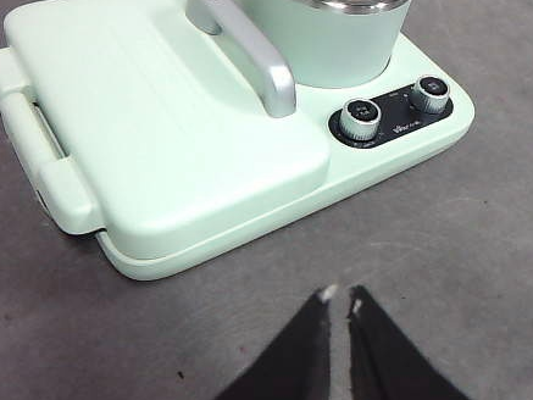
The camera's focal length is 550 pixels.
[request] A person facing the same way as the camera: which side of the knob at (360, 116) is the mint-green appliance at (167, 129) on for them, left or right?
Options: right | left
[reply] left
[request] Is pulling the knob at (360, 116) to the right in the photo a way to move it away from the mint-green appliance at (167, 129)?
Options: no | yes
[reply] yes
